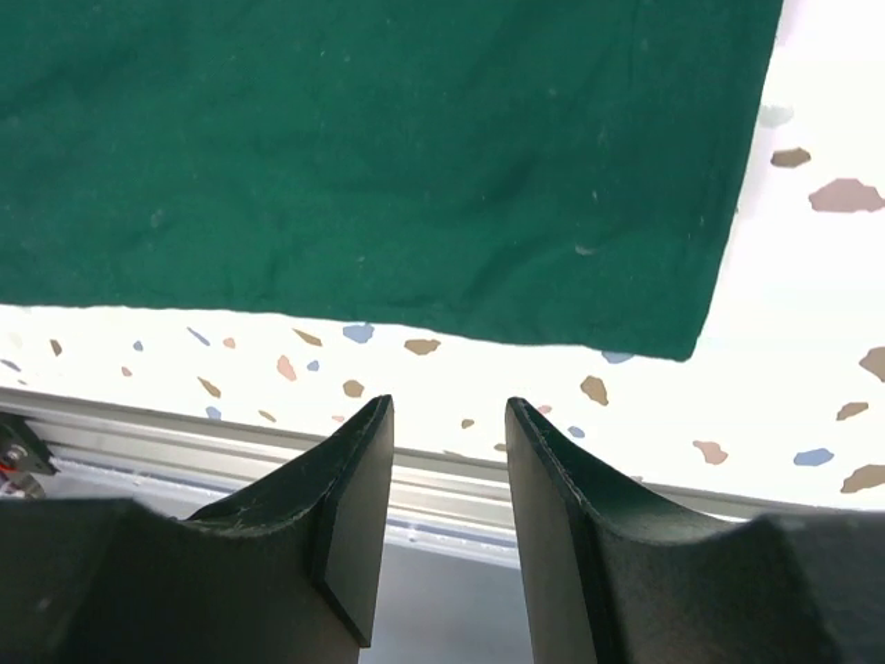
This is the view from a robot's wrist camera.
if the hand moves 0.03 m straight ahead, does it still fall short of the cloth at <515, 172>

yes

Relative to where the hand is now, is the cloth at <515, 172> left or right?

Right.

